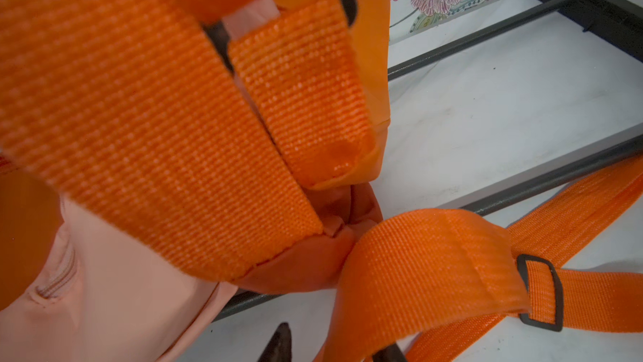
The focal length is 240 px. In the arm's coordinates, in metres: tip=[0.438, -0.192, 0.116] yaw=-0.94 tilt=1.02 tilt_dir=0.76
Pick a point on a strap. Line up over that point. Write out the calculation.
Strap: at (609, 301)
Where the gripper would land: (359, 344)
Error right in the image ~ 0.168 m
Error up in the image ~ 0.023 m
Image right, in the arm's axes = (cos(yaw), sin(yaw)) = (cos(-0.94), sin(-0.94)) = (0.590, -0.808)
Image up, in the arm's axes = (-sin(yaw), cos(yaw)) = (0.808, 0.590)
Move = error right * image right + error up * image up = 0.168 * (0.590, -0.808) + 0.023 * (0.808, 0.590) = (0.118, -0.122) m
Target = tip + move = (0.438, -0.192) + (0.118, -0.122) = (0.556, -0.314) m
Distance to move = sqrt(0.118**2 + (-0.122)**2) = 0.170 m
Lined up to begin with (within 0.02 m)? 0.170 >= 0.02, so no
